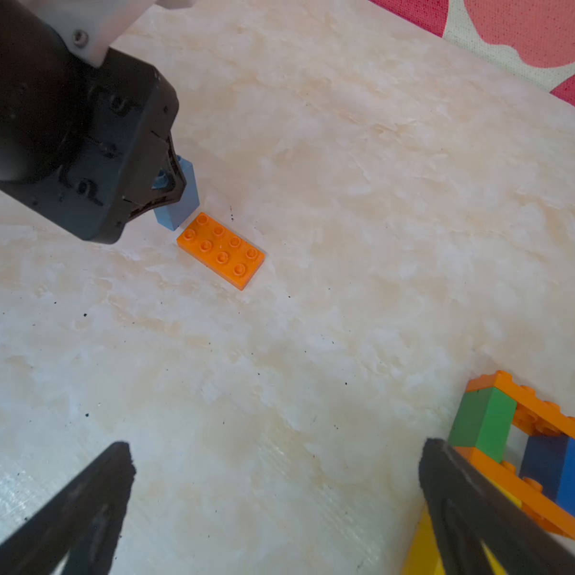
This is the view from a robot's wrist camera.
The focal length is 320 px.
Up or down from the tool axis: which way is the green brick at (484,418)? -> Down
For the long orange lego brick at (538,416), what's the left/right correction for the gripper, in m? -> Right: 0.166 m
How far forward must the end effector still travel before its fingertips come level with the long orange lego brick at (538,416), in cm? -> 8.4 cm
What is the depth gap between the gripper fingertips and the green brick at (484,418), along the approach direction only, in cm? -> 8.0 cm
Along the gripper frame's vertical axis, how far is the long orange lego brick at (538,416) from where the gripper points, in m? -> Down: 0.076 m
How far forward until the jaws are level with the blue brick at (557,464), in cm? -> 6.6 cm
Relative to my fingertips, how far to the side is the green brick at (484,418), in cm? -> Right: 12.9 cm
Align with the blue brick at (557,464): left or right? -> Right
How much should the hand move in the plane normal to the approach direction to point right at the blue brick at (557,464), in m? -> Right: 0.170 m, down: 0.093 m
